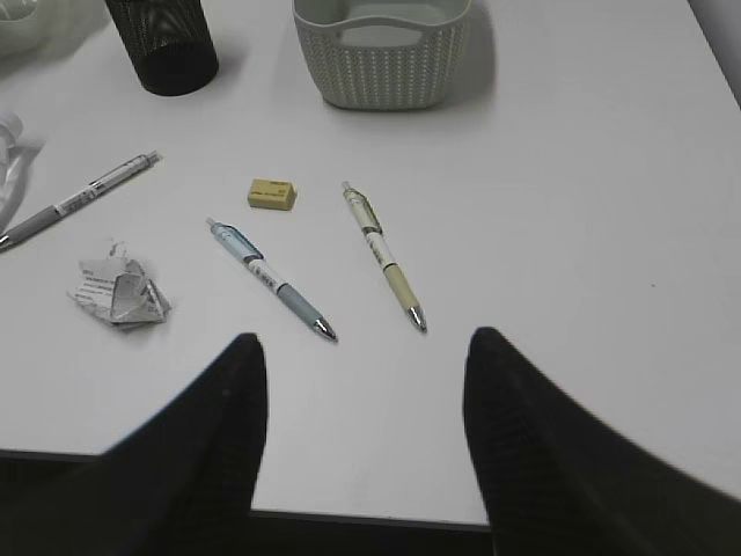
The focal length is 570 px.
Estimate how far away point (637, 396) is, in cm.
34.2
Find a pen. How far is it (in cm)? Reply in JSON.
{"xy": [227, 236], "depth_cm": 42.3}
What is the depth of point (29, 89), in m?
0.555
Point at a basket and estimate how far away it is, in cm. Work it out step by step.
Pixel: (379, 55)
Edges: (305, 55), (461, 55)
Size in the image = 461 - 305 = 156 px
Real size ≈ 13.0 cm
Depth = focal length · real size / size in the image = 570 · 13.0 / 156 = 47.5 cm
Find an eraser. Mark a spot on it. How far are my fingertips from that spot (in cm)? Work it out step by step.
Where the fingertips would meet: pixel (367, 376), depth ≈ 12.1 cm
Eraser: pixel (276, 196), depth ≈ 44.2 cm
Ahead = object depth - fingertip depth = 44.2 - 12.1 = 32.1 cm
Right of the fingertips ≈ -7.4 cm
Down from the fingertips ≈ -7.3 cm
Distance = √(ahead² + right² + down²) = √(32.1² + (-7.4)² + (-7.3)²) = 33.7 cm
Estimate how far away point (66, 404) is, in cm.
35.6
